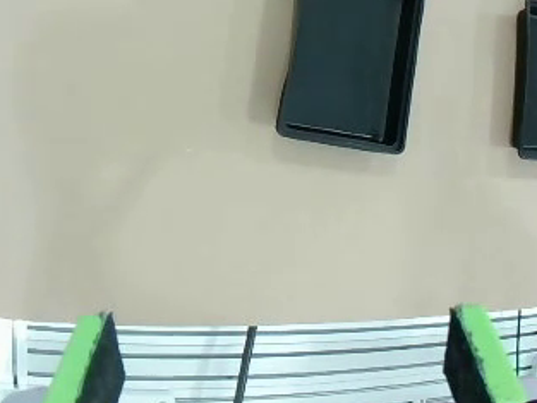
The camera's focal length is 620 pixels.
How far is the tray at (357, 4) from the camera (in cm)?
64.6
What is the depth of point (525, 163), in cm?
71.4
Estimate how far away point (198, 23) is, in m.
0.57
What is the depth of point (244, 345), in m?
0.69
